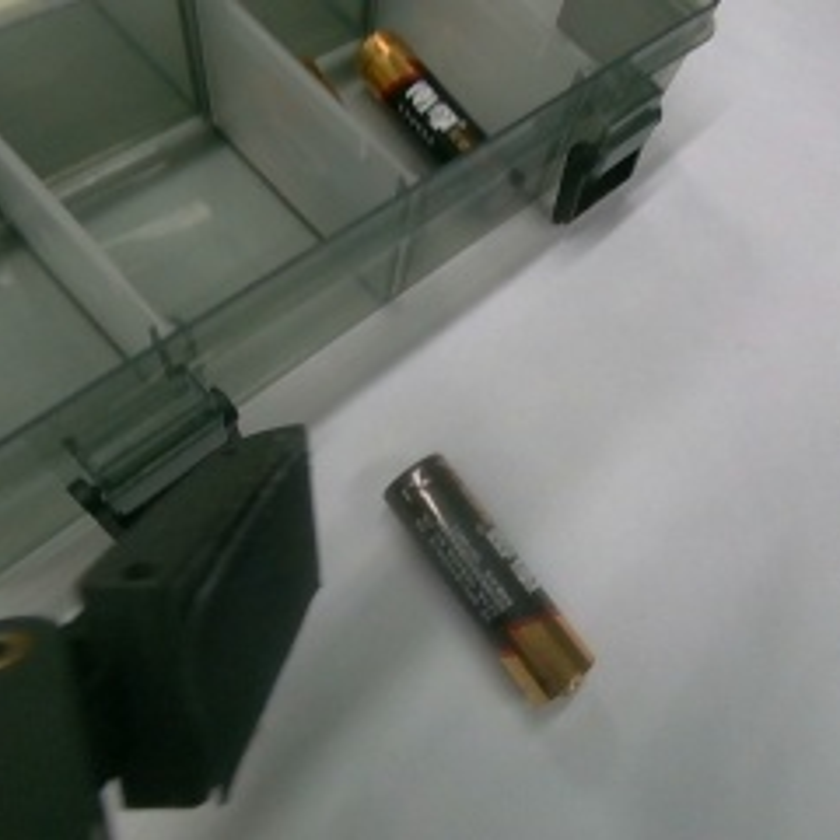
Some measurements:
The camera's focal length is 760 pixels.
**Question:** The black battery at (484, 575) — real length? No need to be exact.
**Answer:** It's 2 inches long.

